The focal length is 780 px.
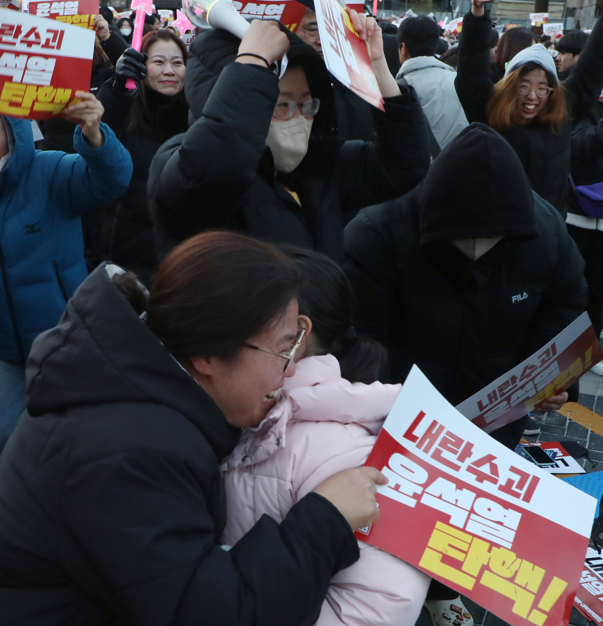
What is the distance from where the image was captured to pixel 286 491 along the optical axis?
4.63ft

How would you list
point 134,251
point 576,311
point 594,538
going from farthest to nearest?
point 134,251 > point 576,311 > point 594,538

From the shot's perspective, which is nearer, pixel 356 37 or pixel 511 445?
pixel 356 37

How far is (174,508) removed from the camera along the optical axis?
3.88 feet

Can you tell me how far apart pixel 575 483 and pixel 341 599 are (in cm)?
289

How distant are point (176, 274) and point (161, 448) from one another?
316 mm

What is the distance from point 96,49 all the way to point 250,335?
17.4 ft

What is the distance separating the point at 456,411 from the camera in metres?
1.61

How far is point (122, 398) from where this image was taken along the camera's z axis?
1229mm

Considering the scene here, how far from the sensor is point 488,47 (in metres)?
4.98

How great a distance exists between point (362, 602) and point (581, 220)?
4.77 metres

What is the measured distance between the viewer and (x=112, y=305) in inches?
49.3

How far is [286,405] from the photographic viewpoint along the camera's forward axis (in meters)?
1.44

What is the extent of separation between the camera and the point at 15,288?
120 inches

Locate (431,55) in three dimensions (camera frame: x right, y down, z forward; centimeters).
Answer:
(93, -185, 571)

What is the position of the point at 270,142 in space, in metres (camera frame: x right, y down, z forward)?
(-0.10, -0.52, 2.38)

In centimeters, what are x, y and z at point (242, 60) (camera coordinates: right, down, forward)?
(-16, -67, 209)

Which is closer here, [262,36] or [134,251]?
[262,36]

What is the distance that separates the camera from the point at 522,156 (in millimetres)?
4704

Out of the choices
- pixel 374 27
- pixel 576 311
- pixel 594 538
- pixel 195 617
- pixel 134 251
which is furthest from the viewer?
pixel 134 251

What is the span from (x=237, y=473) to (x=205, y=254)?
418 millimetres

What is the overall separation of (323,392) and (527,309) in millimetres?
1424

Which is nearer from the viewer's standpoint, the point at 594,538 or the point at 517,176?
the point at 594,538
